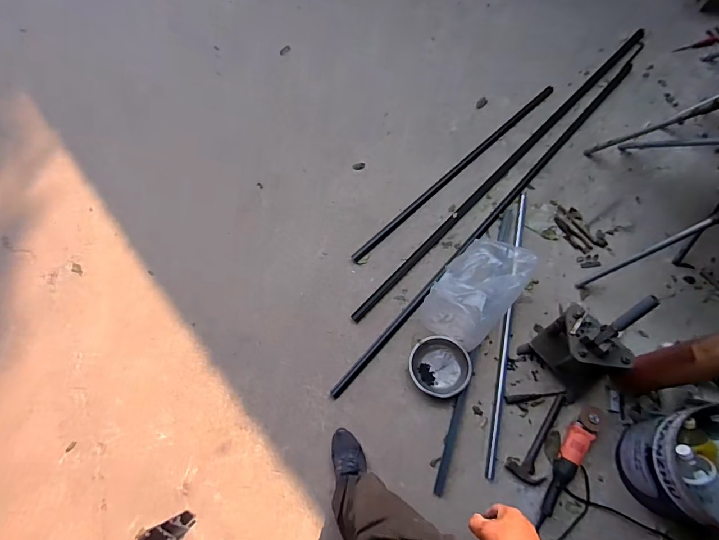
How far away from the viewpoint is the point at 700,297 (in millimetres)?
1555

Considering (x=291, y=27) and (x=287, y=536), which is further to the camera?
(x=291, y=27)

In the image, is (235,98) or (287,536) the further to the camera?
(235,98)

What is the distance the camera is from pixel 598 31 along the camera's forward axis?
1.994 metres

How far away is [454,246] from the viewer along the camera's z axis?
161.2 centimetres

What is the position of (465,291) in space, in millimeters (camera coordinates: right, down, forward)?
(335, 67, 1315)

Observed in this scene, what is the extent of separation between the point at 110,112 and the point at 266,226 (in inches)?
42.93

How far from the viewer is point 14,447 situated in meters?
1.292

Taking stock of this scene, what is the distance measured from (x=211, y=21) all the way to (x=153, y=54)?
362mm

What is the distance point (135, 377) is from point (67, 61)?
5.474 feet

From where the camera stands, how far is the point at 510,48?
79.57 inches

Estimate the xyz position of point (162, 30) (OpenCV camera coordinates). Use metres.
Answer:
(-1.071, -1.298, 2.134)

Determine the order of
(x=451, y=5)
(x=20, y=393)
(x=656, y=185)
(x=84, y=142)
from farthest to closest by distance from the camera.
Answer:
1. (x=451, y=5)
2. (x=84, y=142)
3. (x=656, y=185)
4. (x=20, y=393)

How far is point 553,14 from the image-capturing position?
2.068 metres

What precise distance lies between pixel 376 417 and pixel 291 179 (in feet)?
3.368

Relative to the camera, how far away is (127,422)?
4.466 ft

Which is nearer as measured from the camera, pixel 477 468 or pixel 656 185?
pixel 477 468

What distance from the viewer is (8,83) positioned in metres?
1.880

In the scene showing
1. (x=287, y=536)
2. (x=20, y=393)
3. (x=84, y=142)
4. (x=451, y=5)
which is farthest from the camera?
(x=451, y=5)

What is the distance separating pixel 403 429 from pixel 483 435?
258 mm

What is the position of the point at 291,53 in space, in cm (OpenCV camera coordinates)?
(-34.5, -109.0, 202.9)

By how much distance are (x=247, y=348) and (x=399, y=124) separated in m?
1.170

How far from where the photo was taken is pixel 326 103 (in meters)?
1.927
